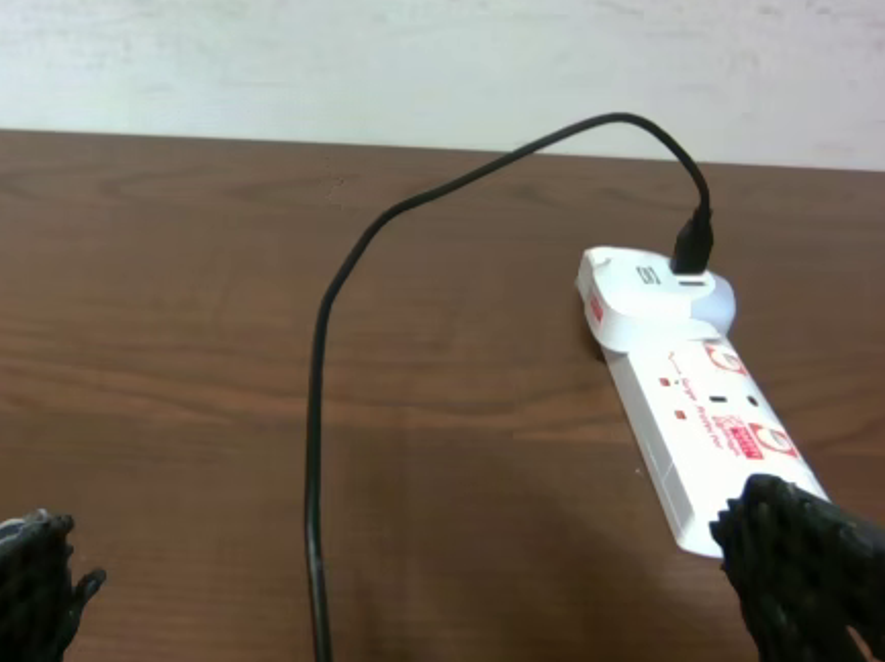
Say whether the arm needs to shift left or right to align with the white adapter at (706,426).
Right.

What's the approach distance from the fingertips to the white adapter at (706,426)?
Roughly 6.6 inches.

